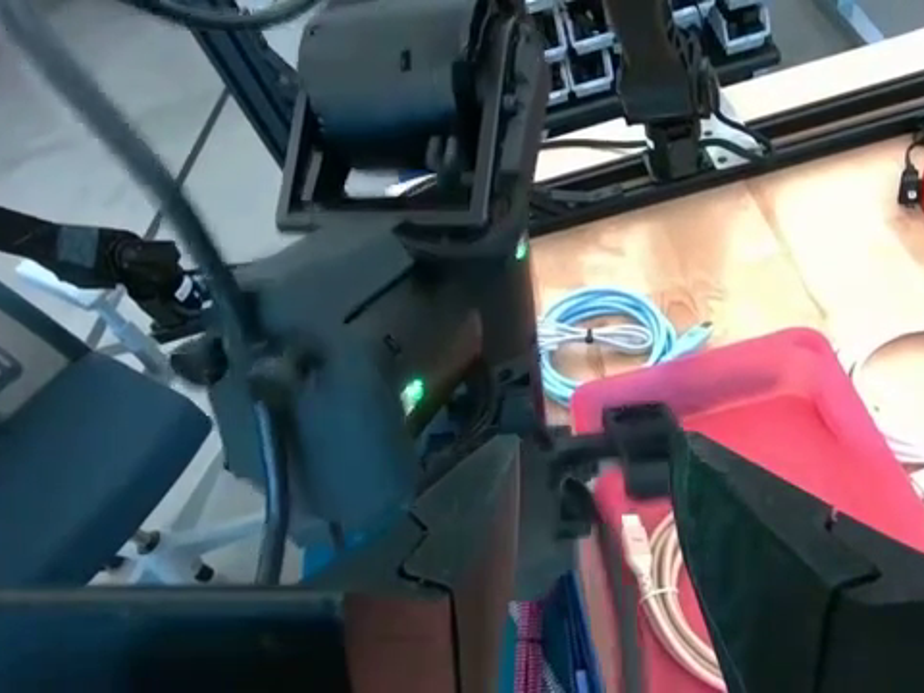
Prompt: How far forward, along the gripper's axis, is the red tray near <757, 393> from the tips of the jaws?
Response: Roughly 34.8 cm

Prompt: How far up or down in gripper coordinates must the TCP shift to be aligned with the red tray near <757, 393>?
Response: Down 14.7 cm

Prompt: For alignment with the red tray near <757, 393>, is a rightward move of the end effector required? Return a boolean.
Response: True

